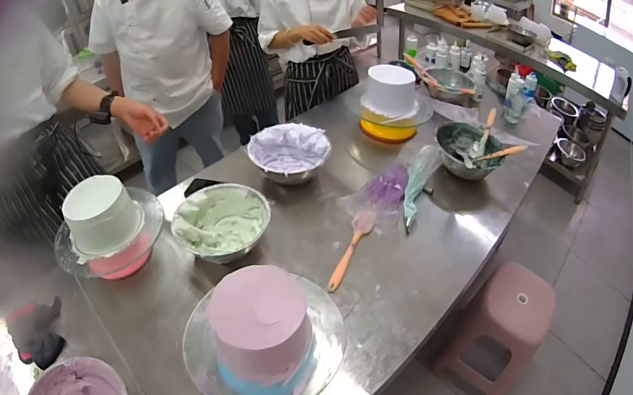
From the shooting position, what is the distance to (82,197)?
756mm

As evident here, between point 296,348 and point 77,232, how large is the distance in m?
0.552

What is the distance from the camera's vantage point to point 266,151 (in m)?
1.139

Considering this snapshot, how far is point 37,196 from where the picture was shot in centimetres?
88.6

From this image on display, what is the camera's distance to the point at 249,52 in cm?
215.0

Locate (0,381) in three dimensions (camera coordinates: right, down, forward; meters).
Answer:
(-0.714, 0.431, 0.595)

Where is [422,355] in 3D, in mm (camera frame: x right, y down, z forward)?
(472, 626, 1470)

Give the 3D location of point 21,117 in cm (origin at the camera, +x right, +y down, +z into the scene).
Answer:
(-75.9, -23.9, 78.6)

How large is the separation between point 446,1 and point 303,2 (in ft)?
5.645

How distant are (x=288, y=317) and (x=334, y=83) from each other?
112.4 cm

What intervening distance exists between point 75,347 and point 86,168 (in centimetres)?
62.7

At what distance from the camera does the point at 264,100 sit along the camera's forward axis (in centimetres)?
242.7

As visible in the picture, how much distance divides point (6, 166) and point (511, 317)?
5.662 ft

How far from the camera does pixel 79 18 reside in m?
2.818

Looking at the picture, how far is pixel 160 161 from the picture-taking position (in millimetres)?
1744

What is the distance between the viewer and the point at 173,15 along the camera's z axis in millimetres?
1333

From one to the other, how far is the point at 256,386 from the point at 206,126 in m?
1.380

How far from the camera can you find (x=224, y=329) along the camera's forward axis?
1.793ft
